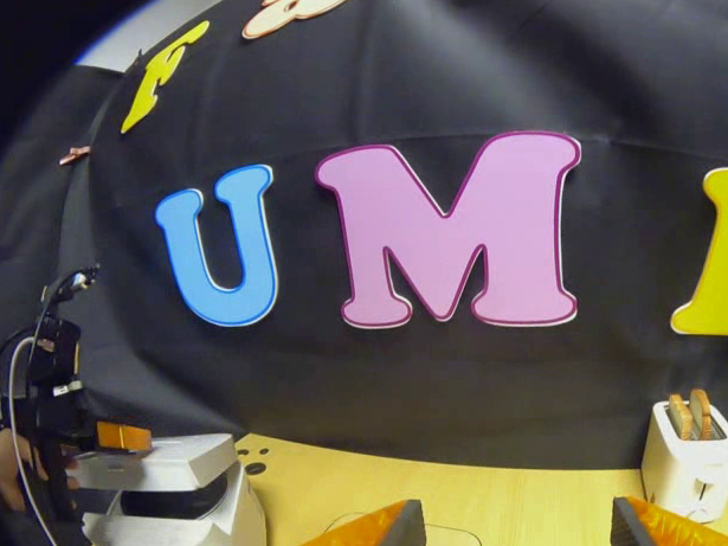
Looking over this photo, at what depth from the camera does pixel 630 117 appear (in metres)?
0.36

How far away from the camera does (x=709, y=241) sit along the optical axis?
34.8 centimetres

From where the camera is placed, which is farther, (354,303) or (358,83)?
(354,303)

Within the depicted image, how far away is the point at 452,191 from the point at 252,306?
0.40 meters

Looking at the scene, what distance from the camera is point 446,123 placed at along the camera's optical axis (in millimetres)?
460

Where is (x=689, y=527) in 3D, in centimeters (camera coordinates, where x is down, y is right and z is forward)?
(9.1, 9.6, 6.0)

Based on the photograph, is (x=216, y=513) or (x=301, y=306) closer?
(x=216, y=513)

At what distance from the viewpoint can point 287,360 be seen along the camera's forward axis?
69.0cm

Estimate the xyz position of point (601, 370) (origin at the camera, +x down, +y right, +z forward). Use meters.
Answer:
(0.159, 0.349, 0.465)

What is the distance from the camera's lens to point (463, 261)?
50.1 cm

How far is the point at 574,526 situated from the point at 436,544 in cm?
21.9

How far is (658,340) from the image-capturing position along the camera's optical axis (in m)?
0.42

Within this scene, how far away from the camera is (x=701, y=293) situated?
14.59 inches

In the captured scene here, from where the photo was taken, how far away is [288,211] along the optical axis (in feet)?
1.93

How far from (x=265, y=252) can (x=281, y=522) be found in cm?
51.5

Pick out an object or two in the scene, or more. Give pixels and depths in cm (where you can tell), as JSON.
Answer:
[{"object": "white toaster", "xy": [691, 463], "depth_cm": 28.7}, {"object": "table", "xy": [529, 499], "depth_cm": 47.8}, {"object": "cooker", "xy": [180, 516]}]

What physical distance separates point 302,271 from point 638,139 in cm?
52.6
